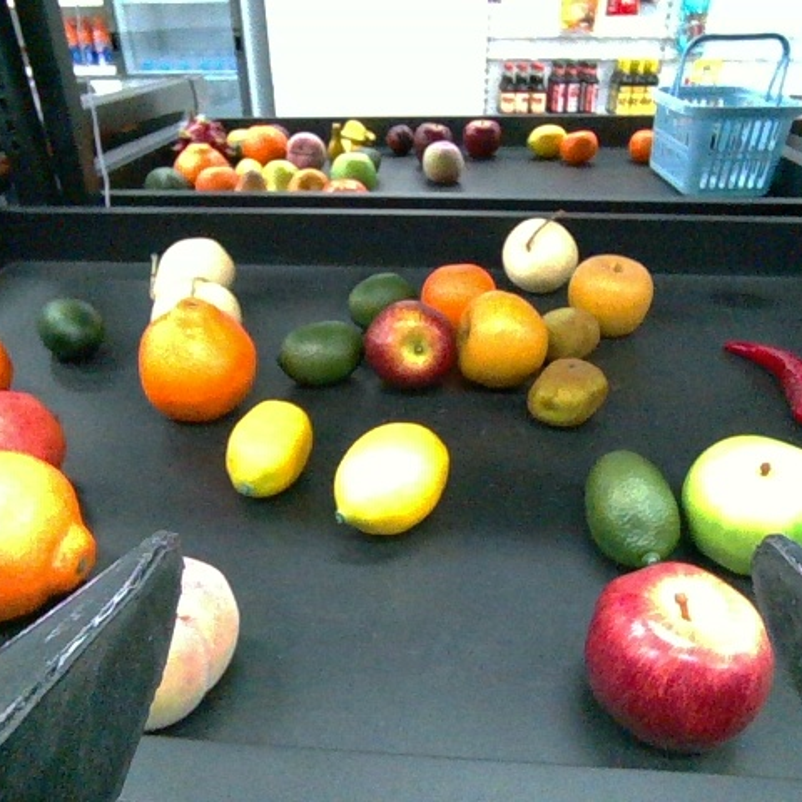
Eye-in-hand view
Facing the camera, which way do I nudge the avocado near (634,507) so it gets nearer the green apple near (759,493), my left or right?
Left.
To list the avocado near (634,507) ahead of the green apple near (759,493) when naming things across the image from one edge to the other, which edge, right or left, do you begin at?
Left.
Viewed upside down, would the avocado near (634,507) look higher in the photo than the red apple near (679,654)?
No.
